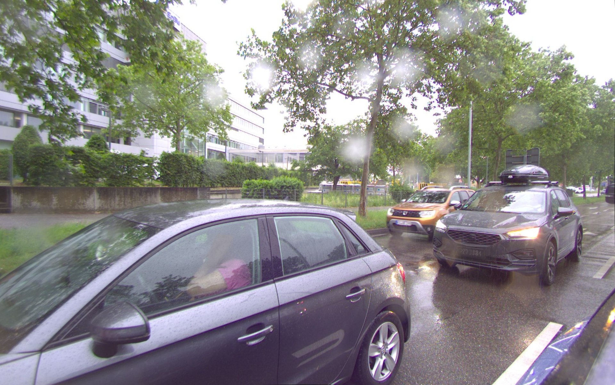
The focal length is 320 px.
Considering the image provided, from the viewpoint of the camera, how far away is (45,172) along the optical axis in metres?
13.9

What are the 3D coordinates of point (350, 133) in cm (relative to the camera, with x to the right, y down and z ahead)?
(499, -563, 3364)

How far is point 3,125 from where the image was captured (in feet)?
102

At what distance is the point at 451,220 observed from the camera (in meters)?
5.81

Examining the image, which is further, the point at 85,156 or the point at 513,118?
the point at 513,118

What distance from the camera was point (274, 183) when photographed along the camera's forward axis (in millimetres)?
21533

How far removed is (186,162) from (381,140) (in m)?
10.9

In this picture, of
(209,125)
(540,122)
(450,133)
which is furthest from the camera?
(209,125)

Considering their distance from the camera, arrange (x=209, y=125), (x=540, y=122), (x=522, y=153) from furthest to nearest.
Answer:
(x=209, y=125), (x=522, y=153), (x=540, y=122)

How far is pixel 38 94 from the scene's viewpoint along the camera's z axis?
716 cm

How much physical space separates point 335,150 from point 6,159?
99.0 ft

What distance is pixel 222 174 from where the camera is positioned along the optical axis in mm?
22561

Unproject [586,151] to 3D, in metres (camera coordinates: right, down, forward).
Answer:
(34.37, -4.33, 38.67)

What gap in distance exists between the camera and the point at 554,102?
1934 centimetres

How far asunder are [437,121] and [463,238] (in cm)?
2115

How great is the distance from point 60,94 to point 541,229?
34.2 ft

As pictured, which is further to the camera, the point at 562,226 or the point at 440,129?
the point at 440,129

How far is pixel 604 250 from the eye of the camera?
8116 mm

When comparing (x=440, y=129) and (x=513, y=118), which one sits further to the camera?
(x=440, y=129)

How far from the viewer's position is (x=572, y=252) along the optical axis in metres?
6.99

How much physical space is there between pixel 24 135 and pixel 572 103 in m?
29.3

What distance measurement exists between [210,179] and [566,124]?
2303 centimetres

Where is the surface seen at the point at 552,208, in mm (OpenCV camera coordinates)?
(4466, 338, 5712)
